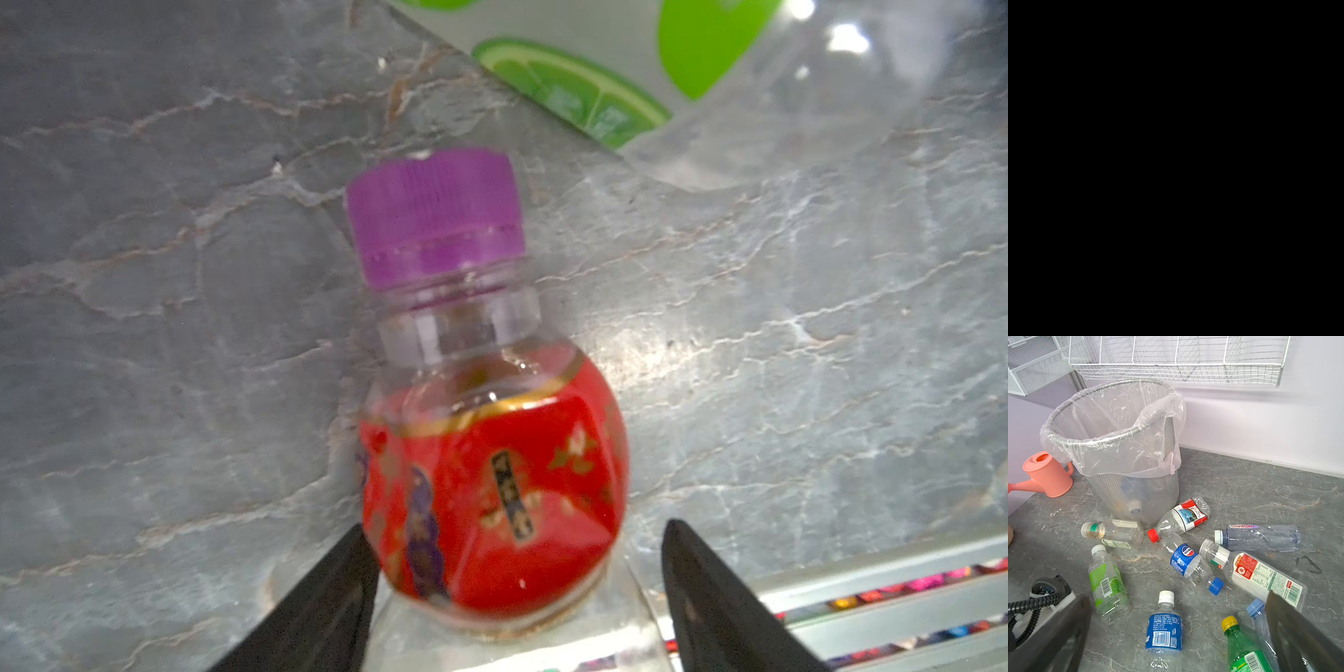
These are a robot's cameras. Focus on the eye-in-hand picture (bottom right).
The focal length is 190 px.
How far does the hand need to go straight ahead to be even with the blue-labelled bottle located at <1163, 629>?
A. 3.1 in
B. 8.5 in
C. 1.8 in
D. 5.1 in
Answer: D
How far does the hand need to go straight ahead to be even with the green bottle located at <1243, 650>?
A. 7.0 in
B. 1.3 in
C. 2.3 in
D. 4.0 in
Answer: D
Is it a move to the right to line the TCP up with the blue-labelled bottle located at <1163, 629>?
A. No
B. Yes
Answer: A
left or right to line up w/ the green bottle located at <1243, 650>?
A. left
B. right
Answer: B
